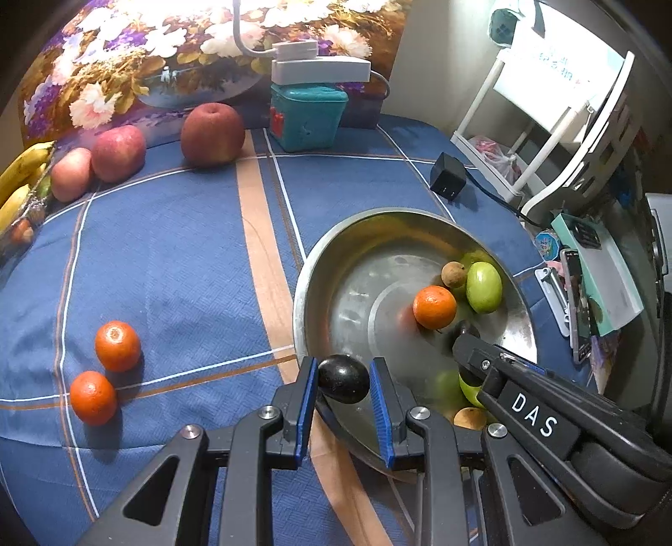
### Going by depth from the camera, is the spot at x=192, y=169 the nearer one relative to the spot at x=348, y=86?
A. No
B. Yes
B

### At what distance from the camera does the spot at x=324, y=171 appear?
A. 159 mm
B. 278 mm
B

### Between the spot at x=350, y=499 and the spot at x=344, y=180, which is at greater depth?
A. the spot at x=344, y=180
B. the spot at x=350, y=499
A

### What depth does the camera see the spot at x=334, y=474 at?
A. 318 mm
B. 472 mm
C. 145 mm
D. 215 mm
C

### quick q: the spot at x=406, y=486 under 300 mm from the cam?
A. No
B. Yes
B

